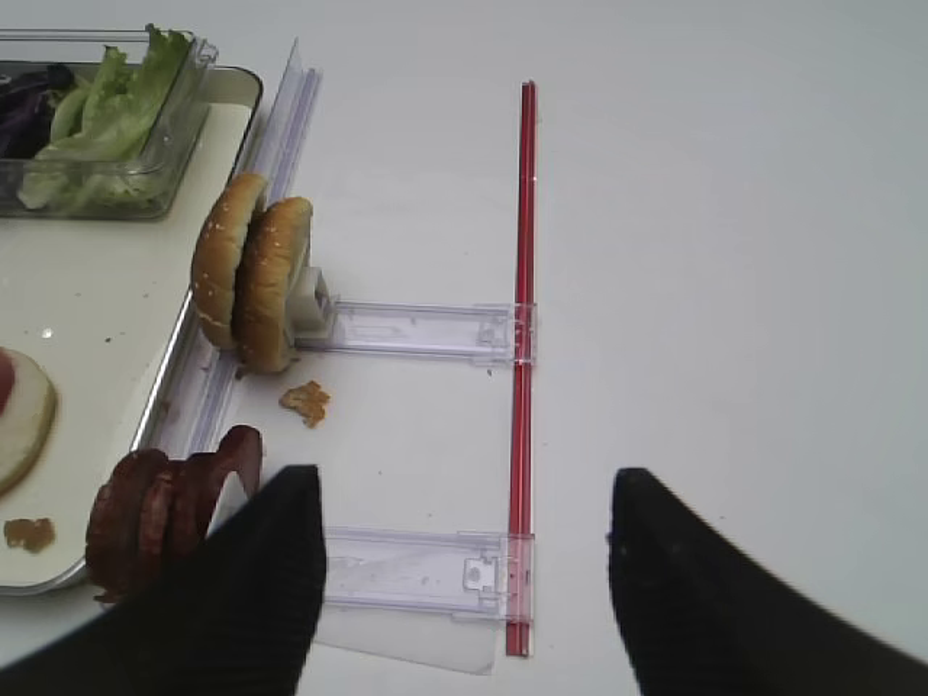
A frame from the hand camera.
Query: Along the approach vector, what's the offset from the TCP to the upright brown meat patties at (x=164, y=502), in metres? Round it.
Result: About 0.14 m.
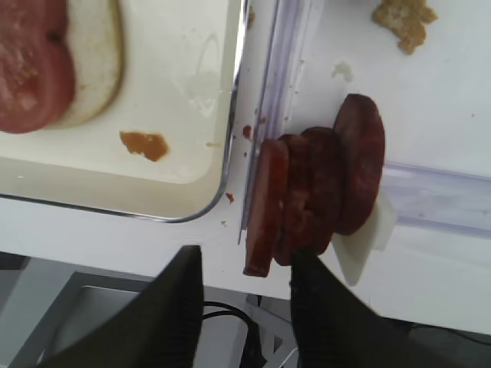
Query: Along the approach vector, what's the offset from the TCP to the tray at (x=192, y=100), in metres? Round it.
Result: About 0.09 m.
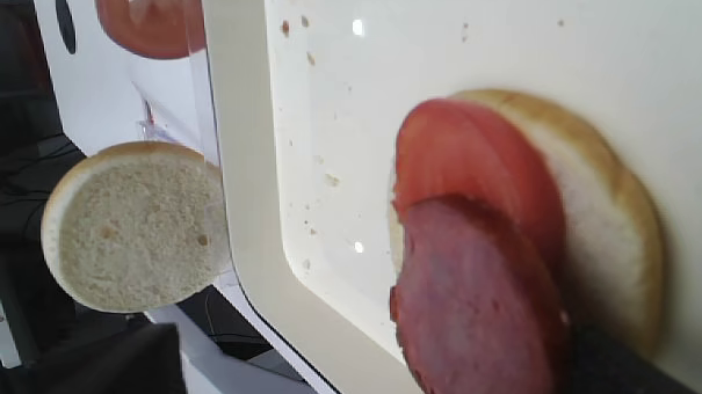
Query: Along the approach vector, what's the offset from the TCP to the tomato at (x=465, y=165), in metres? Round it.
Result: About 0.03 m.
